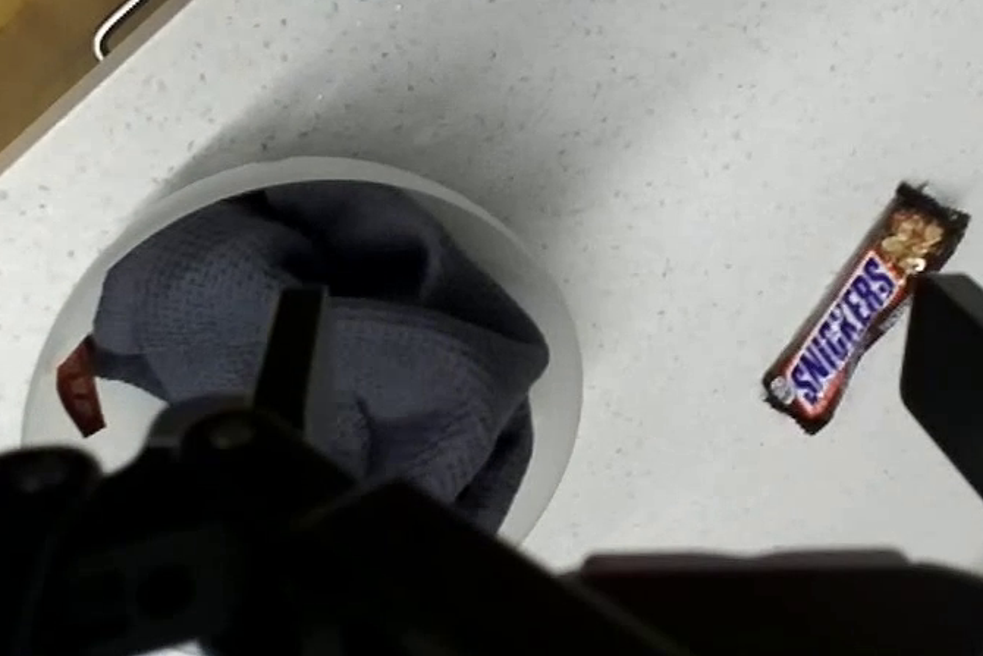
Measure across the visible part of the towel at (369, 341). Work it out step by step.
True size ≈ 15.4 cm
Edges: (106, 278), (535, 381)
Apparent size = √((535 − 106)² + (381 − 278)²) = 441 px
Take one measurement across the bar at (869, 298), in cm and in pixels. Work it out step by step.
True size ≈ 12.4 cm
Edges: (788, 414), (938, 201)
Apparent size = √((938 − 788)² + (414 − 201)²) = 261 px
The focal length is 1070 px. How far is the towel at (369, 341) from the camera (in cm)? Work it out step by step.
Depth = focal length × true size ÷ apparent size = 1070 × 15.4 ÷ 441 = 37.4 cm
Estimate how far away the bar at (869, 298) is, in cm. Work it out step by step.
Depth = focal length × true size ÷ apparent size = 1070 × 12.4 ÷ 261 = 50.8 cm
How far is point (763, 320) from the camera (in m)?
0.527
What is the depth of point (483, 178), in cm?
45.9
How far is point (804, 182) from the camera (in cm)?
50.5
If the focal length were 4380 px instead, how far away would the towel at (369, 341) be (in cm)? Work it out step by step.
Depth = focal length × true size ÷ apparent size = 4380 × 15.4 ÷ 441 = 153.0 cm
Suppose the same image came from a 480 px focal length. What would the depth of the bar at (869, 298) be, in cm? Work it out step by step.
Depth = focal length × true size ÷ apparent size = 480 × 12.4 ÷ 261 = 22.8 cm
